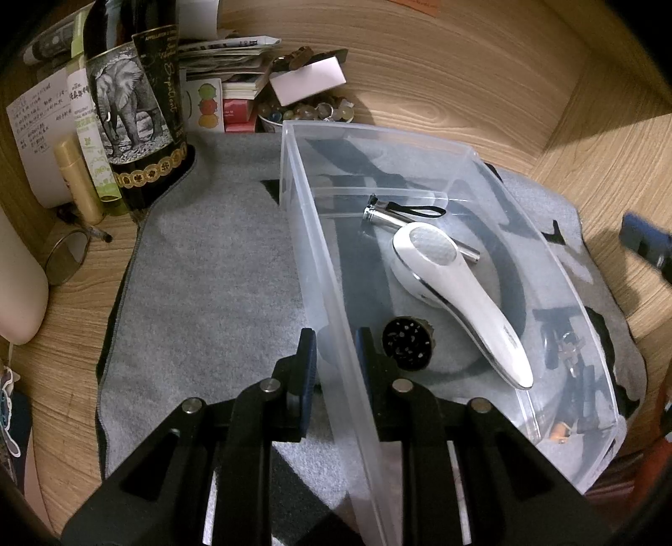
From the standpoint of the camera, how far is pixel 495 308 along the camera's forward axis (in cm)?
14.9

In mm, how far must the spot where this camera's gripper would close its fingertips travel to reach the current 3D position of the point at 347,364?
57

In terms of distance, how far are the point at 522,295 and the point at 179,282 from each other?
292 millimetres

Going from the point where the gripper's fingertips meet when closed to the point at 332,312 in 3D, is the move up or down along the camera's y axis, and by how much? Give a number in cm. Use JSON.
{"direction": "up", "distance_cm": 2.1}

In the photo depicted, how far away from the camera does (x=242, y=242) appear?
178 mm

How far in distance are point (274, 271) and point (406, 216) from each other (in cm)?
11.2

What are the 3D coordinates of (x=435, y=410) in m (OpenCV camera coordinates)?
(0.029, 0.040, 0.063)

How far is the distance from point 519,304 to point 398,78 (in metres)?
0.31

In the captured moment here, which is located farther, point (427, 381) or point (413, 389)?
point (427, 381)

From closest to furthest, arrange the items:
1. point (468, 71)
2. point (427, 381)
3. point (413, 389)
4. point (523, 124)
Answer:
point (413, 389), point (427, 381), point (468, 71), point (523, 124)

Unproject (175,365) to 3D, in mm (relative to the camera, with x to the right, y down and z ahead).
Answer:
(-93, 55, 122)

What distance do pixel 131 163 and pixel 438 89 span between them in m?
0.38

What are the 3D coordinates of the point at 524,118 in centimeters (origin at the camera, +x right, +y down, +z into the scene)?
(33.9, -27.3, 30.5)

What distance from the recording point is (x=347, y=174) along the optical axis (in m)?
0.19

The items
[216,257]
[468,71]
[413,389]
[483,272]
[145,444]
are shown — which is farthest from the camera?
[468,71]

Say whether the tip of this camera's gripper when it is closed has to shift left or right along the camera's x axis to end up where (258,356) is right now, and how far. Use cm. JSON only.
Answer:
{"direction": "left", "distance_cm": 4.4}

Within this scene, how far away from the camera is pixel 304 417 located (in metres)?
0.07

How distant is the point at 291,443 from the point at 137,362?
0.342 feet

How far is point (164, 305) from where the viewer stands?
14.1cm

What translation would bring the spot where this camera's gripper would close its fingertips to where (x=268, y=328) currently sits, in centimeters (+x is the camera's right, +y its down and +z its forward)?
(-4.0, 0.0, 1.7)

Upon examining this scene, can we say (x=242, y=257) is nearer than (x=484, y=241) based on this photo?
Yes

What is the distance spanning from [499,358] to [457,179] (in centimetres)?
16.1

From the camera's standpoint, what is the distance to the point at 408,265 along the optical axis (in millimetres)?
156

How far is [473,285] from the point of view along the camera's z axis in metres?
0.15

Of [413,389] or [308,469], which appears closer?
[413,389]

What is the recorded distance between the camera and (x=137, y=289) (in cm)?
14.2

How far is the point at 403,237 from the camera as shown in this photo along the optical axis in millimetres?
161
